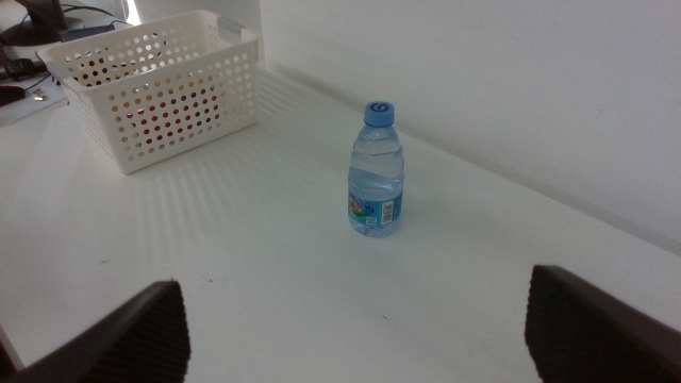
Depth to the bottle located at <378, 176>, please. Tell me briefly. Measured from the camera, the bottle located at <378, 176> is 53.0 cm away.
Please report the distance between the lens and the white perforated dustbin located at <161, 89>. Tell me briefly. The white perforated dustbin located at <161, 89> is at a depth of 66.1 cm.
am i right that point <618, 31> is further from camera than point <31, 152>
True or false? False.
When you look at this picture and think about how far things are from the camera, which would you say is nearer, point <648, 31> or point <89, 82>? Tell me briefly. In the depth comparison of point <648, 31> and point <89, 82>, the closer one is point <648, 31>.
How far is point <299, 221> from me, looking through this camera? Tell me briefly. The camera is separated from point <299, 221> by 62.1 cm.
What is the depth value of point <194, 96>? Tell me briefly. From the viewpoint of this photo, point <194, 96> is 70.8 cm away.
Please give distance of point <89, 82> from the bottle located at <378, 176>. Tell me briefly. The real-world distance between point <89, 82> and the bottle located at <378, 176> is approximately 53.0 cm.
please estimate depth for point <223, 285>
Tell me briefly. The distance between the lens and point <223, 285> is 53.9 cm.
